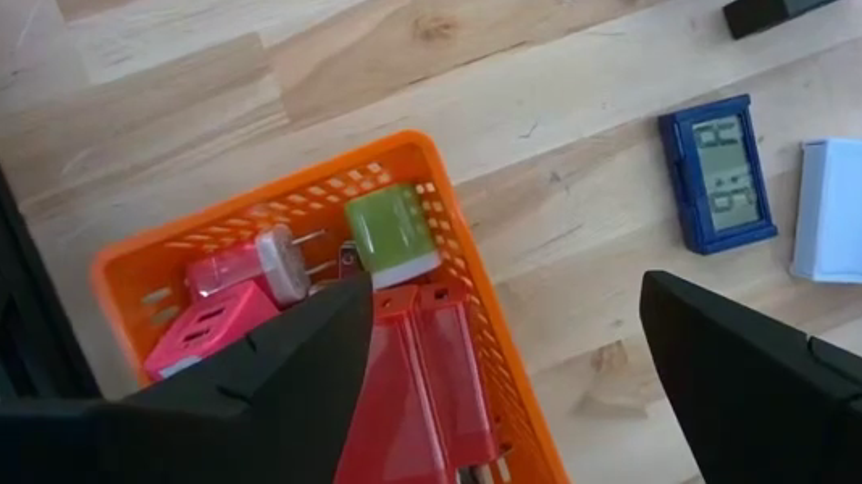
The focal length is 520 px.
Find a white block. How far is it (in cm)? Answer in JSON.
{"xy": [845, 207], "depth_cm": 21.7}
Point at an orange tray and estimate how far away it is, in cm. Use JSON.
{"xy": [267, 202], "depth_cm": 16.2}
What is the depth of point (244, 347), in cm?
7.1
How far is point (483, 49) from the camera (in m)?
0.212
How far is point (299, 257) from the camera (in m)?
0.198
